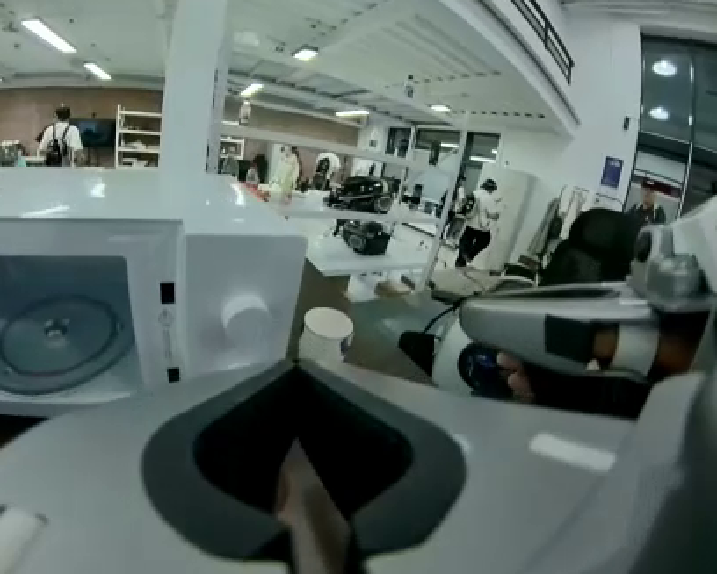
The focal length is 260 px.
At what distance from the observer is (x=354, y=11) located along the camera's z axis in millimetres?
1650

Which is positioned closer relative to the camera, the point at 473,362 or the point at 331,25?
the point at 473,362

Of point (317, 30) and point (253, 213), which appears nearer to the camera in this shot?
point (253, 213)

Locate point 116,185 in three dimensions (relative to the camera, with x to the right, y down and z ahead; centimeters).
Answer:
(-24.8, -9.9, 18.9)

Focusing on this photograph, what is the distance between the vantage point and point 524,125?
388.8cm

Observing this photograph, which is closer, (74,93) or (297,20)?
(297,20)

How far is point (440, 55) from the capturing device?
7.760 ft

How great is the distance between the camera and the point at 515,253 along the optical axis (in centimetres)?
443.4

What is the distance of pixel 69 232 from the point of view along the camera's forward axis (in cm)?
10.9

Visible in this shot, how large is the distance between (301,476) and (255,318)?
7.78 inches

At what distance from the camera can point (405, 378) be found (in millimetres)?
446

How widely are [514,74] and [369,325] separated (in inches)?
117.70

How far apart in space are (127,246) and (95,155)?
18.830 feet

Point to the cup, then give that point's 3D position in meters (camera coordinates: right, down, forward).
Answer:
[325, 332], at (-0.041, 0.060, 0.349)

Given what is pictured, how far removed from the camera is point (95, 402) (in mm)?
180

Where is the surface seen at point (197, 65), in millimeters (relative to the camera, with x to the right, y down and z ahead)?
(-608, -881, 698)

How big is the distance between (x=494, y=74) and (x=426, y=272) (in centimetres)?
261.6

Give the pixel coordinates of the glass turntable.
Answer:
(53,339)

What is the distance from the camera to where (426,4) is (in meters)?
1.205
